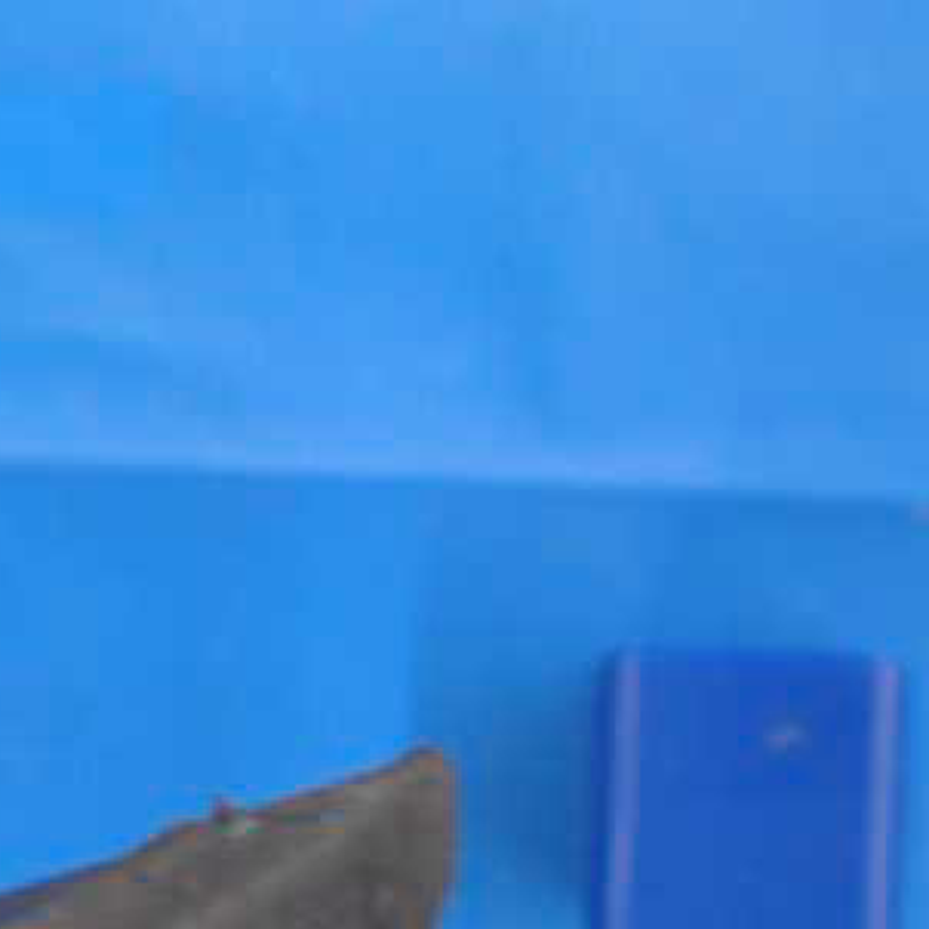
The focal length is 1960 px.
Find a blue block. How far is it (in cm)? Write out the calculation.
Pixel: (742, 764)
Opposite edges: (599, 804), (897, 811)
Size in pixels = √((897 − 599)² + (811 − 804)²) = 298 px
Physical size ≈ 3.9 cm
Depth = focal length × physical size / size in pixels = 1960 × 3.9 / 298 = 25.7 cm
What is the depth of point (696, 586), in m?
0.299
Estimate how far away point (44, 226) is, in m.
0.295
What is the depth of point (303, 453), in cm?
29.7
